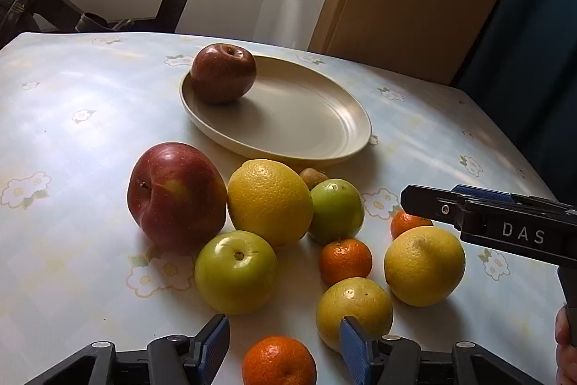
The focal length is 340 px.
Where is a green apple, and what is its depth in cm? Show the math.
Location: (235, 271)
Opposite edges: (204, 300), (269, 245)
Span in pixels = √((269 − 204)² + (300 − 245)²) = 85 px
True span ≈ 4.7 cm
Depth = focal length × true span ÷ span in pixels = 340 × 4.7 ÷ 85 = 18.8 cm
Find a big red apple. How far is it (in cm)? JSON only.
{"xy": [176, 203], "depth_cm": 18.1}
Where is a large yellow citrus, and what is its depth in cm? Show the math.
Location: (270, 203)
Opposite edges: (229, 180), (311, 222)
Span in pixels = √((311 − 229)² + (222 − 180)²) = 92 px
True span ≈ 5.9 cm
Depth = focal length × true span ÷ span in pixels = 340 × 5.9 ÷ 92 = 21.8 cm
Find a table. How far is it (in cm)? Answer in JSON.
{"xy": [37, 225], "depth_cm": 19.7}
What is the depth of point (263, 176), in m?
0.21
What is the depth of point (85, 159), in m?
0.24
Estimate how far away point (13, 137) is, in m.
0.23
